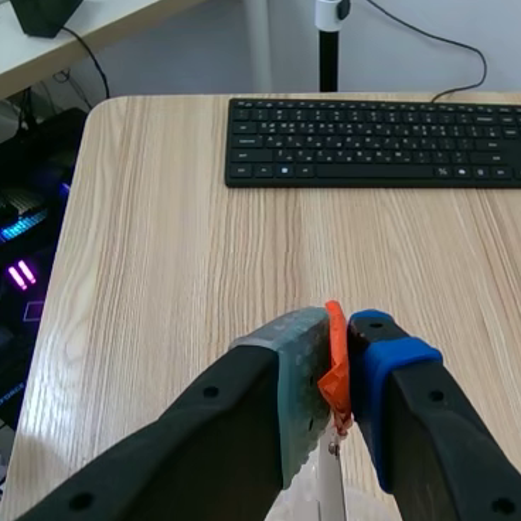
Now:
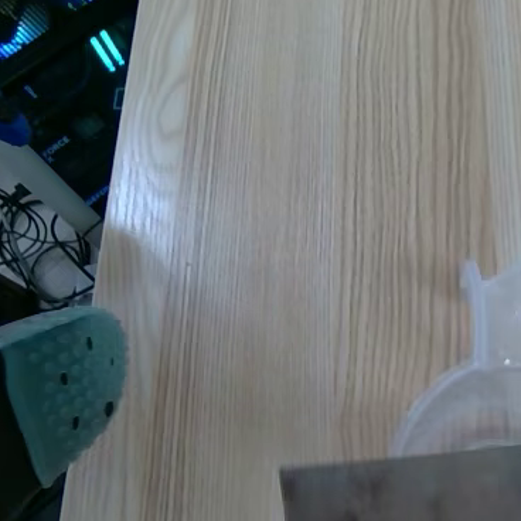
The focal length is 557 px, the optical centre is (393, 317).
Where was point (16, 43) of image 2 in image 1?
out of view
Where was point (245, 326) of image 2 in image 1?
hidden
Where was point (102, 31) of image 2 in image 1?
[19, 262]
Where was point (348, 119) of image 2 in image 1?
[211, 339]
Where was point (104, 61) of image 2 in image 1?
[17, 282]
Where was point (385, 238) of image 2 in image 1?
hidden
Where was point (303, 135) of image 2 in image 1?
[177, 353]
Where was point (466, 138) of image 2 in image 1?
hidden
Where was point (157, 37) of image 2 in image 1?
[66, 289]
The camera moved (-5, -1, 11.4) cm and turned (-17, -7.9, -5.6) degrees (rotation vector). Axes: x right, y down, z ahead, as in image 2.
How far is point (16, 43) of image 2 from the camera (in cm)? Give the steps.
Same point in image 1: out of view, so can't triangulate
Depth ~ 60.3 cm
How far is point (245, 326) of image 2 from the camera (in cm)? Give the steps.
Same point in image 1: hidden, so can't triangulate
Depth ~ 26.9 cm
